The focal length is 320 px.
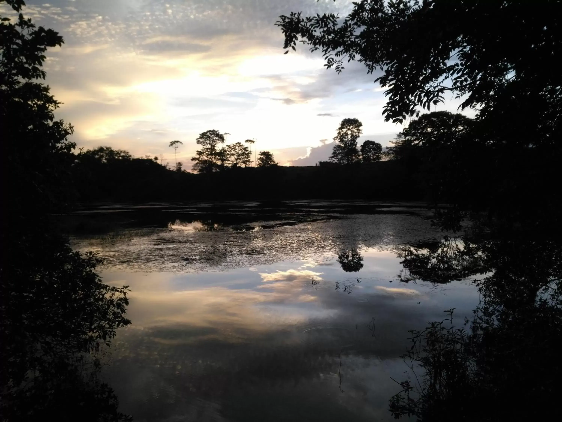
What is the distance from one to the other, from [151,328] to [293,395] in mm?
4535

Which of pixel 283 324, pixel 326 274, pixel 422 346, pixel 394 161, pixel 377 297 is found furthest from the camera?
pixel 394 161

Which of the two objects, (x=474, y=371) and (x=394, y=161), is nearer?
(x=474, y=371)

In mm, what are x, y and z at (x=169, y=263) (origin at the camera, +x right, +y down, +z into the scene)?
(-5183, 2423, 15125)

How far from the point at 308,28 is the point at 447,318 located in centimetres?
765

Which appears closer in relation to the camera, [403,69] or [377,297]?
[403,69]

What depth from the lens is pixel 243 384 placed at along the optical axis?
19.8ft

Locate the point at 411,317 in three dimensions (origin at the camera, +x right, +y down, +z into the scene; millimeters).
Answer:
(3503, 2864, 8711)

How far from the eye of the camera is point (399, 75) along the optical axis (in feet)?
14.8

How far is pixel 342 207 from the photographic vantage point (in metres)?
45.2

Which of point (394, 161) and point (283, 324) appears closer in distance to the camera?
point (283, 324)

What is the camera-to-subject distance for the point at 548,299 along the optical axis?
912cm

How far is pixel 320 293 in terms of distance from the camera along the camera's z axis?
10875mm

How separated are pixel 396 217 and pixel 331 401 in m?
27.7

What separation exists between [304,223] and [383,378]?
71.3 feet

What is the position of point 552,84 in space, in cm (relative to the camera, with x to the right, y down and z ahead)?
(341, -158, 408)

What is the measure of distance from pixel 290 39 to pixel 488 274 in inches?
450

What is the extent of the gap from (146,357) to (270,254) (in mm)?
10004

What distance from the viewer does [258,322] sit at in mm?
8750

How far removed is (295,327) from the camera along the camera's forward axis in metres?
8.37

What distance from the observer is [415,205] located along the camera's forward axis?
45.8 m

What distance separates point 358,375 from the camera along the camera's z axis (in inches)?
245

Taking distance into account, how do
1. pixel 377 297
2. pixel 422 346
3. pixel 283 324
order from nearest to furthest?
1. pixel 422 346
2. pixel 283 324
3. pixel 377 297
